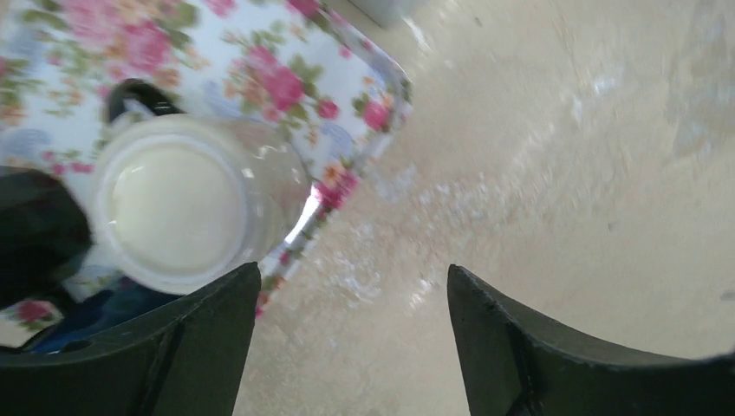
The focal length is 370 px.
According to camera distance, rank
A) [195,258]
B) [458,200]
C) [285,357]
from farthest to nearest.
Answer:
1. [285,357]
2. [458,200]
3. [195,258]

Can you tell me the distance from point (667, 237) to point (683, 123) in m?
0.085

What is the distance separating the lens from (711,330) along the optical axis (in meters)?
0.307

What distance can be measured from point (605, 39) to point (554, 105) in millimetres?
51

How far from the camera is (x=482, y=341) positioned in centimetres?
10.3

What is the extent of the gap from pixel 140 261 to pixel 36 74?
6.54 inches

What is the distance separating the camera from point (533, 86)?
0.247 meters

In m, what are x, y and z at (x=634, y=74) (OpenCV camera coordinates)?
(0.177, -0.092, 0.248)

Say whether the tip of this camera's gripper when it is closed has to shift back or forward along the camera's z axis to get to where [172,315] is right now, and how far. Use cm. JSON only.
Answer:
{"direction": "back", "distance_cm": 5.7}

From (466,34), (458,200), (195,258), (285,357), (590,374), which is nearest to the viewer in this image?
(590,374)

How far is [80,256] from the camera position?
0.250 meters

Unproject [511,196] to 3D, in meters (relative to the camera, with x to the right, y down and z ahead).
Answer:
(0.100, -0.011, 0.267)

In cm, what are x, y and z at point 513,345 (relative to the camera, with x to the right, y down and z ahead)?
(3.1, 3.0, 8.2)

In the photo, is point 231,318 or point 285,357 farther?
point 285,357

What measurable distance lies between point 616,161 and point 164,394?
0.296 meters

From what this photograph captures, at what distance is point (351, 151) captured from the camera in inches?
9.83

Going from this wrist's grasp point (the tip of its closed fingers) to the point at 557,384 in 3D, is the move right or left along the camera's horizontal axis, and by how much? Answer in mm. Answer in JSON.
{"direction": "right", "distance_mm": 39}

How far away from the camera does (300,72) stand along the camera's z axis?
235 millimetres

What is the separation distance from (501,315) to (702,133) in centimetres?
27.6

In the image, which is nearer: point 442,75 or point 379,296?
point 442,75

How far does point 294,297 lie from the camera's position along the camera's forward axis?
281mm

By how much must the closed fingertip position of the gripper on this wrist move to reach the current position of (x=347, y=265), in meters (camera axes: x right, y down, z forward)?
(-0.011, 0.016, 0.127)

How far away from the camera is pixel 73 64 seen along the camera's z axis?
0.227 meters

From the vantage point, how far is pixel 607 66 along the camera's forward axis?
24.6 centimetres

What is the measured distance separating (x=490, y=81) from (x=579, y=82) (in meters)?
0.061

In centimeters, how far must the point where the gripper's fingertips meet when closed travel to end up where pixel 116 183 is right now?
10.3

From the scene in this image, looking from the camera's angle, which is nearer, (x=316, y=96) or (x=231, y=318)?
(x=231, y=318)
